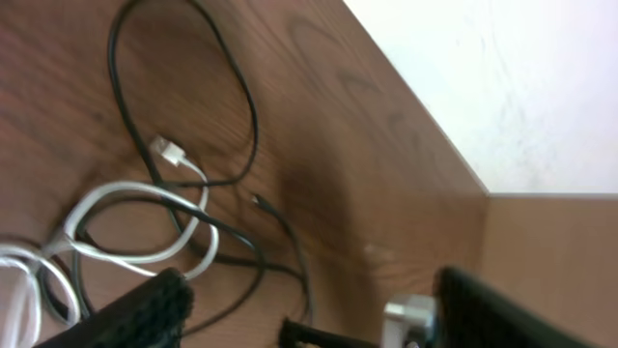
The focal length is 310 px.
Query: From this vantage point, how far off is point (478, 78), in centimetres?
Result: about 51.7 cm
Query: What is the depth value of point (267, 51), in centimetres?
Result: about 34.6 cm
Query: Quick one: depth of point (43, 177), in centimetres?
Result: about 20.9 cm
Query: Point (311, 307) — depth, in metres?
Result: about 0.386 m
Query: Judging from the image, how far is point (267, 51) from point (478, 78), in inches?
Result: about 14.5 in
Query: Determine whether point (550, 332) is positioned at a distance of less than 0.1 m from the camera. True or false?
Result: true
